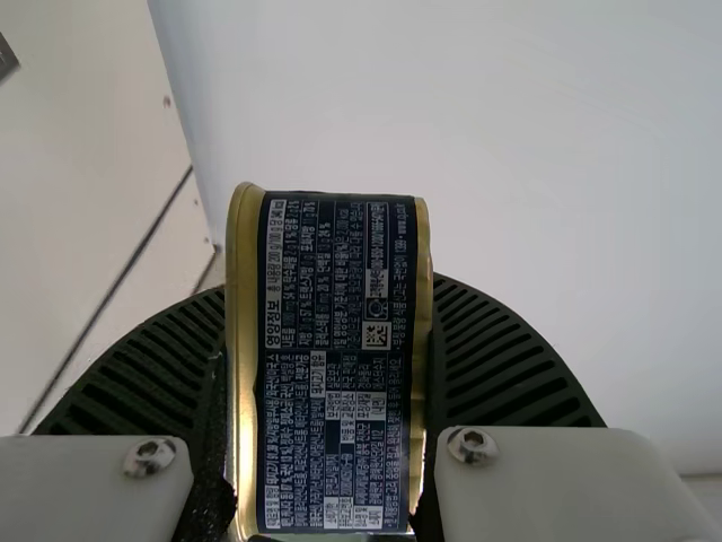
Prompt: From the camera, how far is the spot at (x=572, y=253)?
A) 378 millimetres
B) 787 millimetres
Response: B)

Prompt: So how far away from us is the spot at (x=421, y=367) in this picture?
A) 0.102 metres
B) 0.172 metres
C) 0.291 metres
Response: A)

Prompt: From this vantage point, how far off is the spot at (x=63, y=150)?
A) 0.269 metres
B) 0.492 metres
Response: B)

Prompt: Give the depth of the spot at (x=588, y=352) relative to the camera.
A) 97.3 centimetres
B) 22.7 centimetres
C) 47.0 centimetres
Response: A)

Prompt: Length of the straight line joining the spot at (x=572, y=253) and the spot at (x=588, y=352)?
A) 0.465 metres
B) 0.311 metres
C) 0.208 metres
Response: B)

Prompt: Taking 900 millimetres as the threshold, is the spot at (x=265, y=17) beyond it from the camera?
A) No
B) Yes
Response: A)

